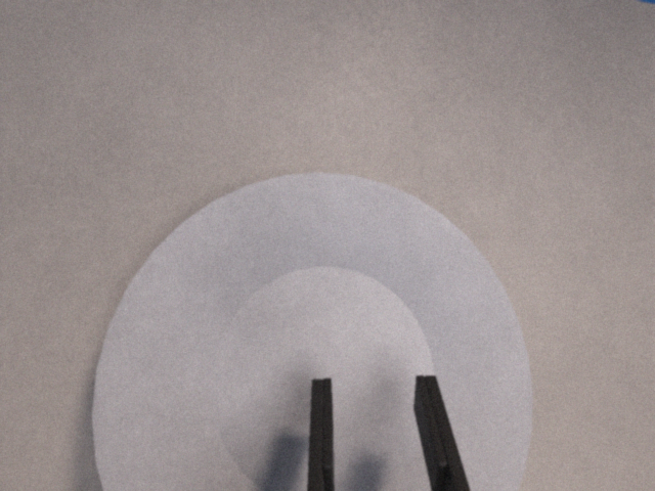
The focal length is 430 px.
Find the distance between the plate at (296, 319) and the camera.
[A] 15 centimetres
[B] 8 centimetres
A

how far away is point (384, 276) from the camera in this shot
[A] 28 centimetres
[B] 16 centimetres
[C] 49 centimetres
B

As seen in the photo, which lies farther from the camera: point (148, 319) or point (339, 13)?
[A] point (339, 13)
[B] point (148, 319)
A

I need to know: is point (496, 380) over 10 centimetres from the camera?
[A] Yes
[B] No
A

